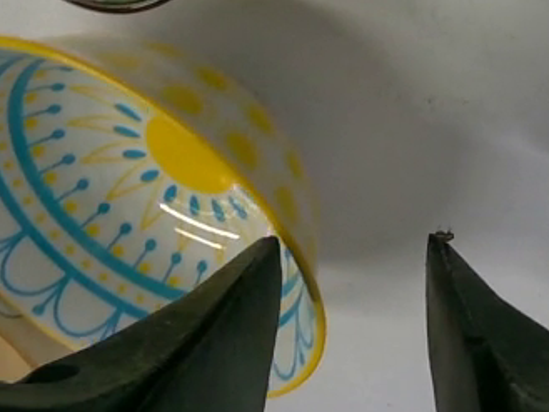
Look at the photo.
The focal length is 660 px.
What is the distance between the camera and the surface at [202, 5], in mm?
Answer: 179 millimeters
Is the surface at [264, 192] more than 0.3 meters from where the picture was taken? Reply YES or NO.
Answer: NO
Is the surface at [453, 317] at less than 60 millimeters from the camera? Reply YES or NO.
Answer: NO
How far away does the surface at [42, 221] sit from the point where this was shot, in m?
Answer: 0.218 meters
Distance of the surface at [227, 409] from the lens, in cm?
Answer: 10.3 centimeters
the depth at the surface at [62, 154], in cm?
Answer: 21.4 centimeters
